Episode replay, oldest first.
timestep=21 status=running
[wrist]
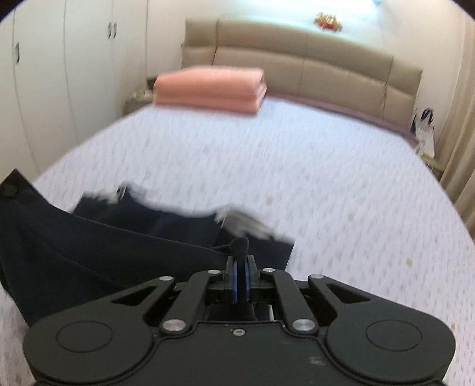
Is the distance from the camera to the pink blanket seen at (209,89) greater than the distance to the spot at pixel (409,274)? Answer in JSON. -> {"value": true}
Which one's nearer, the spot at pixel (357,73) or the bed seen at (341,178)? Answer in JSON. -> {"value": "bed seen at (341,178)"}
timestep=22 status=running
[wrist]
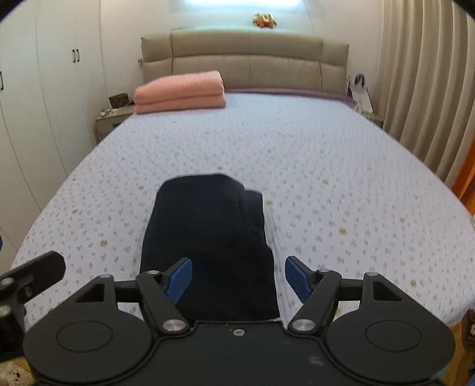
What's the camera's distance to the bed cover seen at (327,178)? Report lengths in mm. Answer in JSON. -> {"value_mm": 694}
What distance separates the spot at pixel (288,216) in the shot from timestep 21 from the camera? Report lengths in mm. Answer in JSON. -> {"value_mm": 530}
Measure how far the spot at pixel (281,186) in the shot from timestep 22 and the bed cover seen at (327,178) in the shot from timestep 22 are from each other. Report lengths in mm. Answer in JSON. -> {"value_mm": 177}
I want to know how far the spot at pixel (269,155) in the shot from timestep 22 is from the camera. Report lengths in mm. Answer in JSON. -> {"value_mm": 794}
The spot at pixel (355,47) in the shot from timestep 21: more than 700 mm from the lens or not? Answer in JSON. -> {"value": true}
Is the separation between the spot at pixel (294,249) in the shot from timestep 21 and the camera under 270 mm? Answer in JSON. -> {"value": false}
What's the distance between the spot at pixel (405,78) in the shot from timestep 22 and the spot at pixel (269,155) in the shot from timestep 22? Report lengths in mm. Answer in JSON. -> {"value_mm": 1669}
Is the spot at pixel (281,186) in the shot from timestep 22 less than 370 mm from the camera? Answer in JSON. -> {"value": false}
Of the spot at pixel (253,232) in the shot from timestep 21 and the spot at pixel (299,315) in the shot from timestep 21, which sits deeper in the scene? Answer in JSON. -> {"value": "spot at pixel (253,232) in the shot from timestep 21"}
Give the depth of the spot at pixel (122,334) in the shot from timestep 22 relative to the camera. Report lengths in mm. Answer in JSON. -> {"value_mm": 47}
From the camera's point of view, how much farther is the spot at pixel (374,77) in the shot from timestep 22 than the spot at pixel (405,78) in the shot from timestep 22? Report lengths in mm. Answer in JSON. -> {"value_mm": 522}
